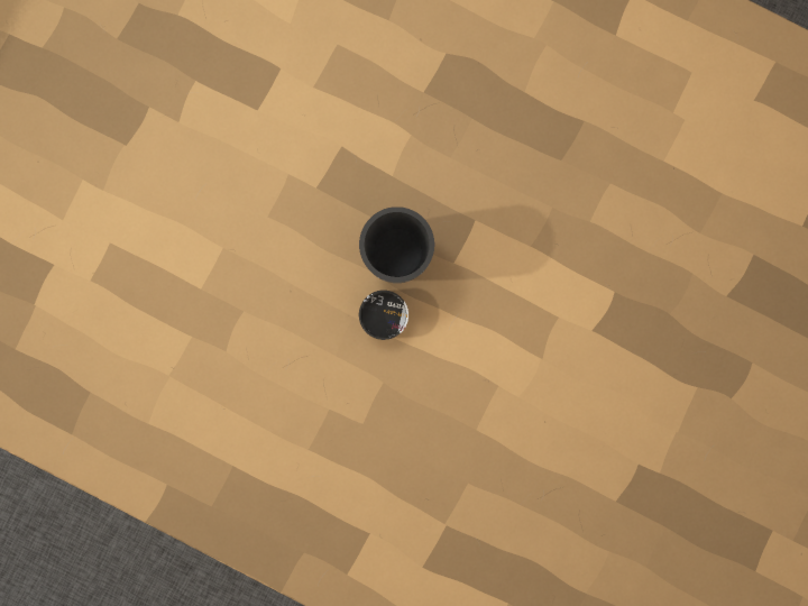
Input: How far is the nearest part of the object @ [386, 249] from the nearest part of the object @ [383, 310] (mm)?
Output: 7 mm.
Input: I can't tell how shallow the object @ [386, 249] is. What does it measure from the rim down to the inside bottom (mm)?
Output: 64 mm.
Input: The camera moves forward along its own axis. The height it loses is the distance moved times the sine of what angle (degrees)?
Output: 89°.
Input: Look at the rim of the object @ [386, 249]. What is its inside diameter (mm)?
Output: 49 mm.
